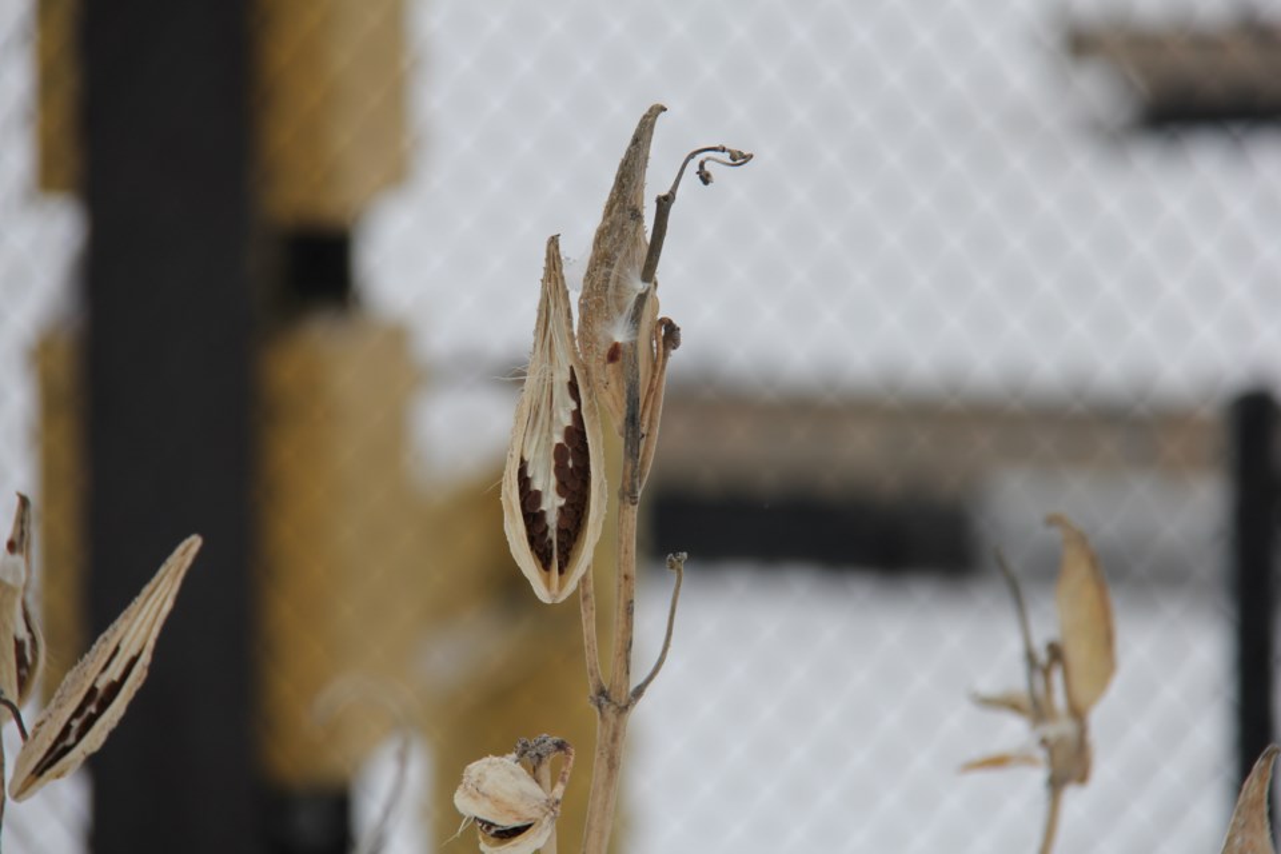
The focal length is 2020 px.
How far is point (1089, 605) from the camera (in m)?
0.563
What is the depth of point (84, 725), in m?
0.516
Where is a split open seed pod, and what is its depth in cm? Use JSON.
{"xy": [554, 454], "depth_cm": 48.7}
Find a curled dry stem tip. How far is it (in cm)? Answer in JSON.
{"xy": [671, 622], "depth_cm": 47.7}
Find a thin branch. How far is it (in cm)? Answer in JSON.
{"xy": [1028, 641], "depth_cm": 56.9}
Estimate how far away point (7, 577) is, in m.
0.522
